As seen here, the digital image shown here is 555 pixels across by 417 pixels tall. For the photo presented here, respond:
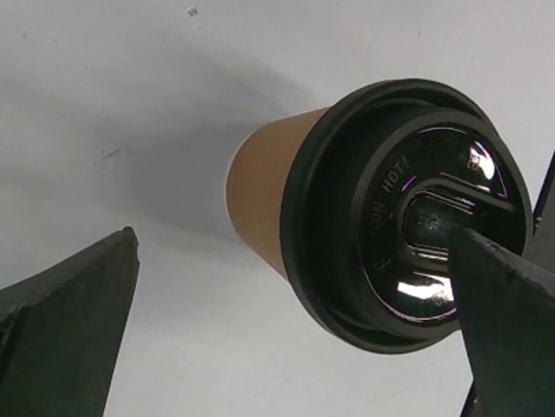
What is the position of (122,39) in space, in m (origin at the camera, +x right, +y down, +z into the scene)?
(-0.063, -0.069, 0.217)

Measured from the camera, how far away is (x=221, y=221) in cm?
24.7

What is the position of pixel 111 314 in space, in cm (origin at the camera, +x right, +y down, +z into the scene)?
(-4.0, 2.5, 13.2)

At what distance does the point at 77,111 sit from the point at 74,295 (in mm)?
124

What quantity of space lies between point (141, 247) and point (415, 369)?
177 millimetres

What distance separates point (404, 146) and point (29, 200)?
0.146 m

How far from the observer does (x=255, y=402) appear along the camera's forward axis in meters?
0.268

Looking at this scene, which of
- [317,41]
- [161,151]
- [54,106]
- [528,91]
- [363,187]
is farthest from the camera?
[528,91]

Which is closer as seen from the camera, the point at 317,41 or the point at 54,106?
the point at 54,106

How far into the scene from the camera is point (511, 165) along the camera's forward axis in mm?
173

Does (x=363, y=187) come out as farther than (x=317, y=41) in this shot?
No

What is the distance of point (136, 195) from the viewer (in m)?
0.228

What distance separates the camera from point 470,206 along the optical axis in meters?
0.167

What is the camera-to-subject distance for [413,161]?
15.5cm

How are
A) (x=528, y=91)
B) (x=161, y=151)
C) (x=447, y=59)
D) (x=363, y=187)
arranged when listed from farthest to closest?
(x=528, y=91), (x=447, y=59), (x=161, y=151), (x=363, y=187)

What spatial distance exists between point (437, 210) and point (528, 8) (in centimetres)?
22.0

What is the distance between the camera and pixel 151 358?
24.1 cm

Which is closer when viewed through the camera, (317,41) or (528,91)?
(317,41)

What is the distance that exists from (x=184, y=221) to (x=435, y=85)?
12.5 centimetres

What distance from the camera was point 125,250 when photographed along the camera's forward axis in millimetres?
142

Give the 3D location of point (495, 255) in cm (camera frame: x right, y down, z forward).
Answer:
(4.9, 1.1, 11.8)

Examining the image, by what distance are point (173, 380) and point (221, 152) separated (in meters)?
0.105

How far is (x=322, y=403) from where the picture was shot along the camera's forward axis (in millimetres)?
286
